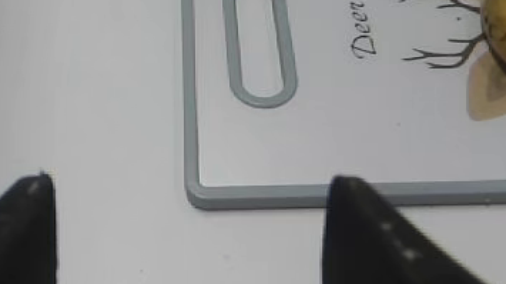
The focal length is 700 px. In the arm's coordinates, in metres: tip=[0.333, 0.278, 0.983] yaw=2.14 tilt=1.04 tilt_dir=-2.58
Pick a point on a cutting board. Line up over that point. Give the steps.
Cutting board: at (201, 64)
Spot straight below the gripper: below the image
Offset right in the image ~ 0.015 m
Offset up in the image ~ 0.210 m
Image right, in the arm's axes = (cos(yaw), sin(yaw)) = (cos(2.14), sin(2.14)) = (-0.539, 0.842)
Image up, in the arm's axes = (-sin(yaw), cos(yaw)) = (-0.842, -0.539)
Move = offset right * image right + offset up * image up = 0.015 * (-0.539, 0.842) + 0.210 * (-0.842, -0.539) = (-0.185, -0.101) m
Target = tip + move = (0.333, 0.278) + (-0.185, -0.101) = (0.148, 0.177) m
Distance to move = sqrt((-0.185)**2 + (-0.101)**2) = 0.211 m
Lined up before moving (within 0.02 m)? 0.211 >= 0.02, so no
